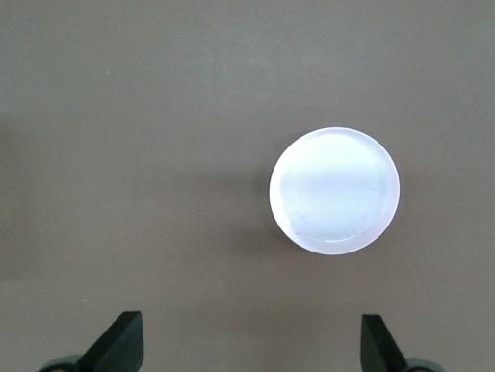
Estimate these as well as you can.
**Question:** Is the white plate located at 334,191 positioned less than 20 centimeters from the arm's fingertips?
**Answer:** No.

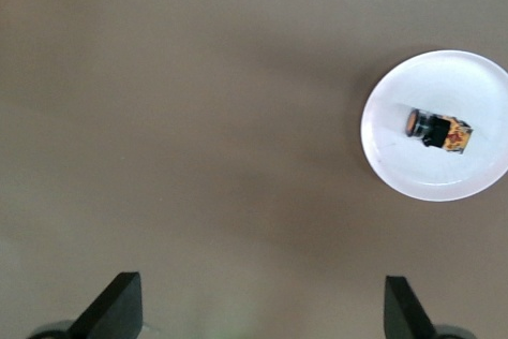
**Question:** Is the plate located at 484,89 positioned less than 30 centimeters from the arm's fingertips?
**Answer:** No.

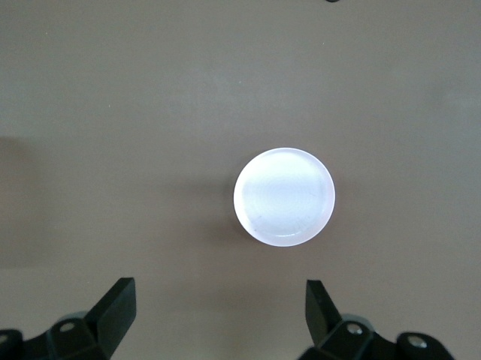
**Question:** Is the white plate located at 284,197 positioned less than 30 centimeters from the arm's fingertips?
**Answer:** No.

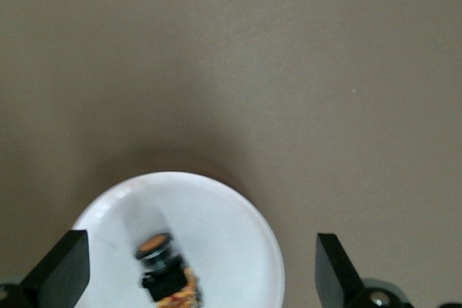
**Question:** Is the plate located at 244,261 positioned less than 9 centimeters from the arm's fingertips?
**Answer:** No.

